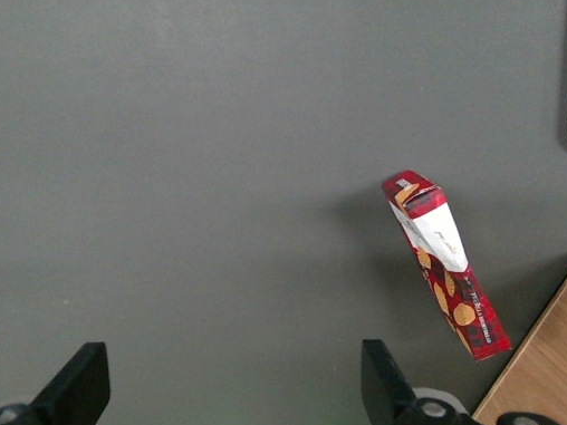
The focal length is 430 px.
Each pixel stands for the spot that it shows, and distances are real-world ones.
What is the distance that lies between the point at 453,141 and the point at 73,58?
0.47m

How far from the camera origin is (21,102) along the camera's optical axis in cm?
52.4

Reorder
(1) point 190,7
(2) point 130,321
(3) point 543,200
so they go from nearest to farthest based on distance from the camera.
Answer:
(1) point 190,7
(3) point 543,200
(2) point 130,321

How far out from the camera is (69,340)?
0.61 metres

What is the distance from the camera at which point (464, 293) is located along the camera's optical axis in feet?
1.54

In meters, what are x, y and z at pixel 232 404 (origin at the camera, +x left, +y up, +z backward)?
(0.075, -0.281, -0.632)

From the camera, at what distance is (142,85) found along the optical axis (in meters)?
0.52

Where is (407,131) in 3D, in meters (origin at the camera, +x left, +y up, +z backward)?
(-0.150, 0.099, -0.530)

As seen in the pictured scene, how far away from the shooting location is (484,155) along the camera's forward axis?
536mm

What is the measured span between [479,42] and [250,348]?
1.588ft

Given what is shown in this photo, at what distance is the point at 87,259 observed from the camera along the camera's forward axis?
1.894ft

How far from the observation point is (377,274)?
1.895 feet

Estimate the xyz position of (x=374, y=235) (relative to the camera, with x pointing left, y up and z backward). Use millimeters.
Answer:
(-116, -30, -564)

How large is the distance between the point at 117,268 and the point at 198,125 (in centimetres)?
22.5

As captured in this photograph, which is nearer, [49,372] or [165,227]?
[165,227]

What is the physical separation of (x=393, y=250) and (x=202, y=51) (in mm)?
344

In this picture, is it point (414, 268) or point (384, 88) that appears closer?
point (384, 88)

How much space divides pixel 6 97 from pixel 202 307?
36.9 cm

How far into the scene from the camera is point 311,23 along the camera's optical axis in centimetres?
49.9

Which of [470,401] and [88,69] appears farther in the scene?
[470,401]

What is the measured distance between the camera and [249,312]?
59.5 centimetres

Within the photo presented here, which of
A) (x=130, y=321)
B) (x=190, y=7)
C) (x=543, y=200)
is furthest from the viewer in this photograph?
(x=130, y=321)

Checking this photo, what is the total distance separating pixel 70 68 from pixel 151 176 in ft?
0.53
